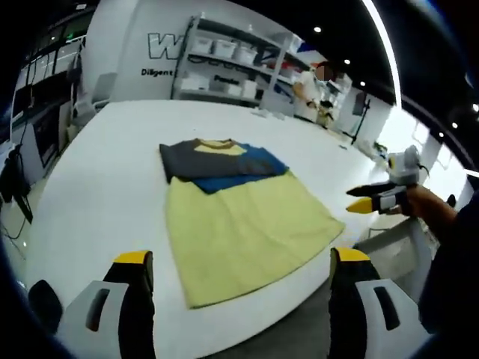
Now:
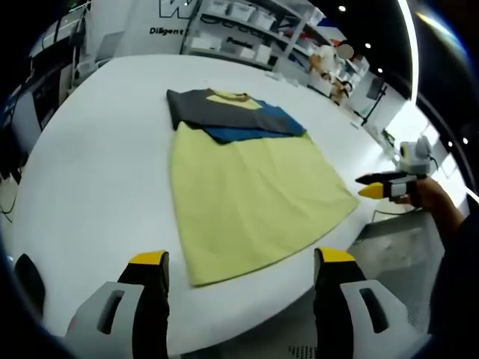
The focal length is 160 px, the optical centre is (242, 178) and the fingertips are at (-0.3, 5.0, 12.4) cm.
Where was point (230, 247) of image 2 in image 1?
[220, 277]
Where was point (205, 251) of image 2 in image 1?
[199, 281]
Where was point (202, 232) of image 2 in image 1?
[196, 268]
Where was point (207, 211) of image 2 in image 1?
[199, 252]
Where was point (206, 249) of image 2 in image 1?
[200, 279]
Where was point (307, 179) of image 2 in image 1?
[289, 215]
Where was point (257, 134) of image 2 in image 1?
[241, 180]
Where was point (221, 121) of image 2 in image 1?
[208, 172]
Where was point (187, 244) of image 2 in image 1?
[184, 277]
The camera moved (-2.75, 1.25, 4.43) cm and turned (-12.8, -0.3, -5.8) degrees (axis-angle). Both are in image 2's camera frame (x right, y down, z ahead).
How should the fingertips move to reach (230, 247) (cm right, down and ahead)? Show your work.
In image 1: (220, 277)
Lens distortion: too large to triangulate
Depth ≈ 15.7 cm
Right of the camera ≈ -1.3 cm
Down from the camera ≈ 7.2 cm
Offset = (right, down, depth) - fingertips = (-1.3, 7.2, 15.7) - (-0.3, 5.0, 12.4) = (-1.0, 2.2, 3.3) cm
If I closed now, would that point be between the fingertips? no
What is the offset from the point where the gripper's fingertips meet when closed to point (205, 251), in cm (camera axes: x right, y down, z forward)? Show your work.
In image 1: (199, 281)
Lens distortion: too large to triangulate
Depth ≈ 14.5 cm
Right of the camera ≈ -3.7 cm
Down from the camera ≈ 7.3 cm
Offset = (right, down, depth) - fingertips = (-3.7, 7.3, 14.5) - (-0.3, 5.0, 12.4) = (-3.4, 2.3, 2.1) cm
If I closed now, would that point be between the fingertips? no
